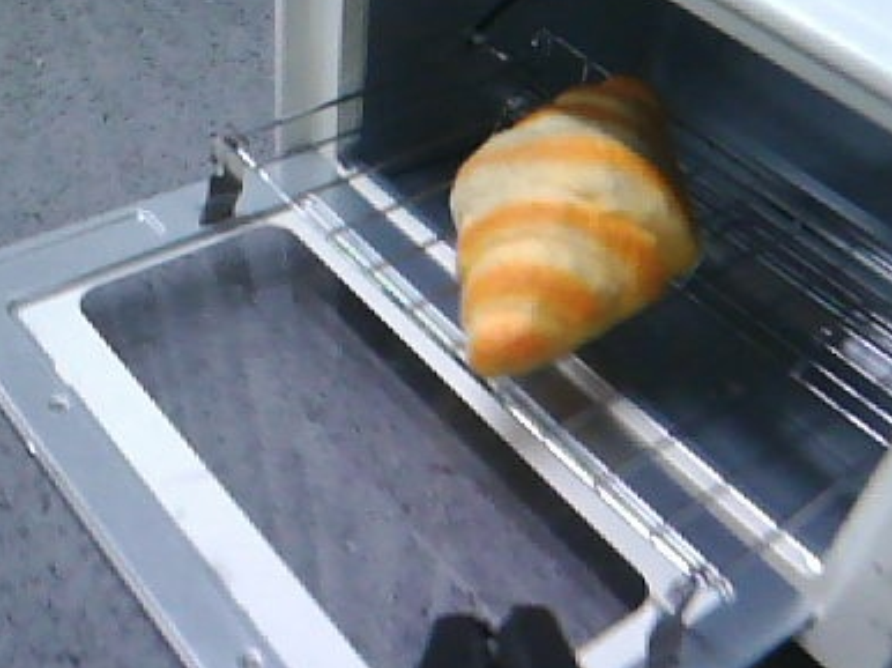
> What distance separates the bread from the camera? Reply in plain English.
The distance from the camera to the bread is 35.2 centimetres.
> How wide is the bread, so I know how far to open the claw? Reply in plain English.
The true width of the bread is 7.6 centimetres.
